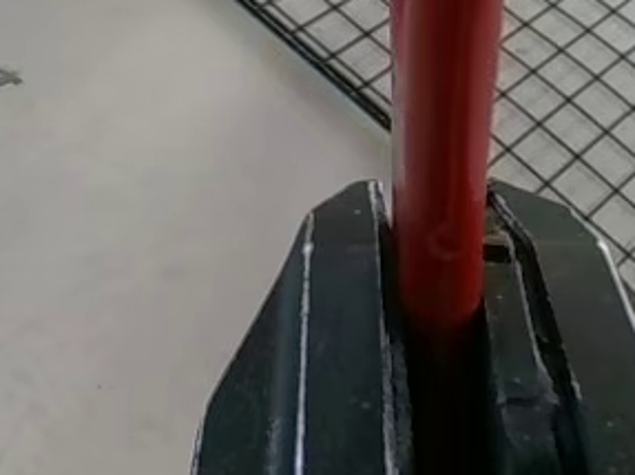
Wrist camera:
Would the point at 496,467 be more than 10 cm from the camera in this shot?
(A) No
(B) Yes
A
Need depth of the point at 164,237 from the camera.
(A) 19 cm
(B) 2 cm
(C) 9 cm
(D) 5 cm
A
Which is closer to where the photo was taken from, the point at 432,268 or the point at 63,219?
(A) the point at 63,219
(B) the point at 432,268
B
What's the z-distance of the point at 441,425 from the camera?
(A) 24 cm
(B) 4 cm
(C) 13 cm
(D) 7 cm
D
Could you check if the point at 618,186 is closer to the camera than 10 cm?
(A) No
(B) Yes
A
